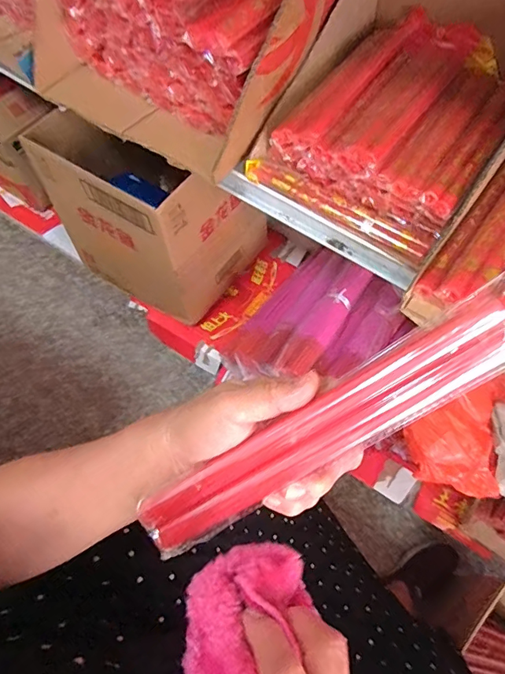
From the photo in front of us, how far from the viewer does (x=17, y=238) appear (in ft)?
5.646

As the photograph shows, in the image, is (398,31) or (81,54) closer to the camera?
(398,31)

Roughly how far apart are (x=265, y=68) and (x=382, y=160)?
0.617ft

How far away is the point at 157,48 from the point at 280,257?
0.721 metres

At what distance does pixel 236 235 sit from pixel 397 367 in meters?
0.951

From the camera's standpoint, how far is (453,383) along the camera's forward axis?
0.230 m

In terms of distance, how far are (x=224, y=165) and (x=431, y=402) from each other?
491mm

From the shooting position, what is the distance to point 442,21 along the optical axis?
0.645m

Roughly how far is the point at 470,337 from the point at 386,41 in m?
0.618

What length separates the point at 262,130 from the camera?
0.648 meters

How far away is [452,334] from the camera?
0.228 meters

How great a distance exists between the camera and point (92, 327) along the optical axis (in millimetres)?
1446

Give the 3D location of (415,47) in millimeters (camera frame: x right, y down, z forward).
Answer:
(231, -401, 654)

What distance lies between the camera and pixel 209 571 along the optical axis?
25.5 cm

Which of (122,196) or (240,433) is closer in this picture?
(240,433)

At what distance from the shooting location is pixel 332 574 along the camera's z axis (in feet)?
2.084

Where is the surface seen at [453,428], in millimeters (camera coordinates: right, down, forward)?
(357, 165, 772)

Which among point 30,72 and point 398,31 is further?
point 30,72

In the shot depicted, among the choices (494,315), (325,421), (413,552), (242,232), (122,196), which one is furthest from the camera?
(242,232)

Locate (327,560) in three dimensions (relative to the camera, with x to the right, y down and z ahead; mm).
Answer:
(113, 338, 650)

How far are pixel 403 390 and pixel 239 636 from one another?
15.3 cm

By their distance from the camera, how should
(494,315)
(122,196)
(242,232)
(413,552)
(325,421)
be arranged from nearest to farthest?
(494,315)
(325,421)
(122,196)
(413,552)
(242,232)

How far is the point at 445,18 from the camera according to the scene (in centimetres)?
64.2
